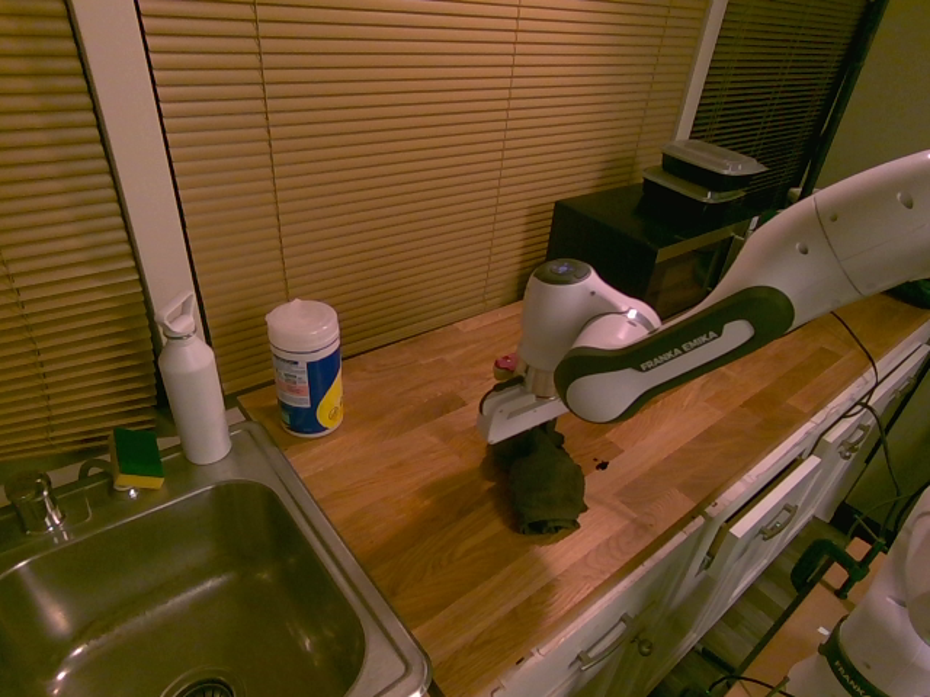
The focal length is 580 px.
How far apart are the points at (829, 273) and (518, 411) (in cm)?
41.3
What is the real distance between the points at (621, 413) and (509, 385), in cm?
18.5
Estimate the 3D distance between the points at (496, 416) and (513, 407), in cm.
2.7
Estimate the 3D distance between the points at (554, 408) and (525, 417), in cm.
5.2
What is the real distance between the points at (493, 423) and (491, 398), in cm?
3.7
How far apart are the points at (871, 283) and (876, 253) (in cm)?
3.3
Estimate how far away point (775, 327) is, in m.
0.539
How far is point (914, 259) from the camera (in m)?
0.494
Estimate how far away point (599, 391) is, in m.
0.629
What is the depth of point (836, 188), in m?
0.535
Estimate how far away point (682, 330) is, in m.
0.572
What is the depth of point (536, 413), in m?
0.831
